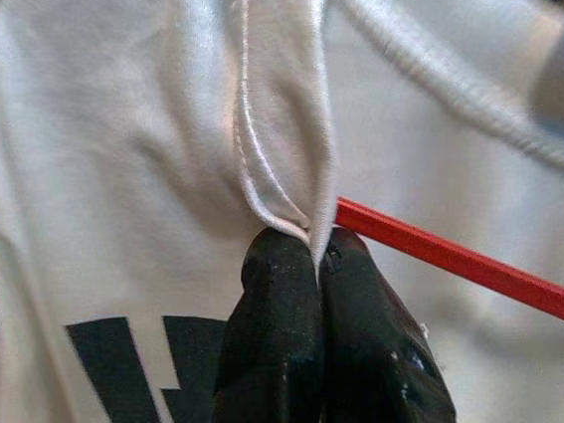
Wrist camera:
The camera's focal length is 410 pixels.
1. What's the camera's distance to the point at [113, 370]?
7.8 inches
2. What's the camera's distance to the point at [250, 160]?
3.5 inches
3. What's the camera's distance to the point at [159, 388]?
7.5 inches
